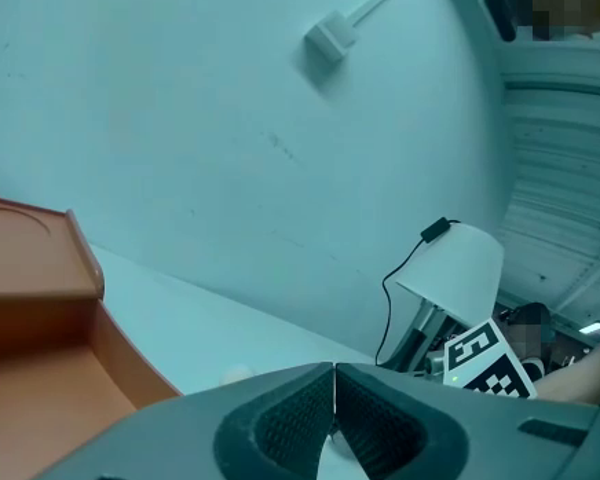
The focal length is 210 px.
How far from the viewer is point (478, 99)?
72.5 centimetres

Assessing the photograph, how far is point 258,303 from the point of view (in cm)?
46.3

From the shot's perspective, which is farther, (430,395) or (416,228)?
(416,228)

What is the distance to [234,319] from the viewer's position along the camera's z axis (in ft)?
1.115

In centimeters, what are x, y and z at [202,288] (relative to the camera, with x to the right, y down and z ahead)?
(-19.4, 9.2, 39.4)

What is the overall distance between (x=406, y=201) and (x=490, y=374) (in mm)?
615

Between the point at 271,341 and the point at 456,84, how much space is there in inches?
43.45

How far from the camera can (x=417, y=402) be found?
52 millimetres

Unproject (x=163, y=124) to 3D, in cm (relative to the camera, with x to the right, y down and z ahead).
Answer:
(-22.7, -19.1, 30.0)

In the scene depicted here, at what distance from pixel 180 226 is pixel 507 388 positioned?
47.4cm

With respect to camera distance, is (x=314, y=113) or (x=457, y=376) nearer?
(x=457, y=376)

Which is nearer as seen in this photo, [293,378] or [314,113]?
[293,378]

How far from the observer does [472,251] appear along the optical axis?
29.8 cm

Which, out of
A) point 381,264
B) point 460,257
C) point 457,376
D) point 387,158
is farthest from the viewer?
point 381,264

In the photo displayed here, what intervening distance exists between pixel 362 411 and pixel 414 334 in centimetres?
38.2

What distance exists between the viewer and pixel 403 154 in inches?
22.33

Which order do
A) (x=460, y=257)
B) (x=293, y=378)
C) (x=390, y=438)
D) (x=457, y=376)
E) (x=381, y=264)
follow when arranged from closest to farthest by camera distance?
1. (x=390, y=438)
2. (x=293, y=378)
3. (x=457, y=376)
4. (x=460, y=257)
5. (x=381, y=264)

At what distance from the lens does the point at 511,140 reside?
3.730ft

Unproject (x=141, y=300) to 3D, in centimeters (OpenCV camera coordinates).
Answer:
(-22.0, 7.7, 24.9)

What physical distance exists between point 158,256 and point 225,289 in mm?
143

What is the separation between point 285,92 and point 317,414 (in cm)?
47.6

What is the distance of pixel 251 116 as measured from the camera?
0.360 metres

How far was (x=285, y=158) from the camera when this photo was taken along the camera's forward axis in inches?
16.28
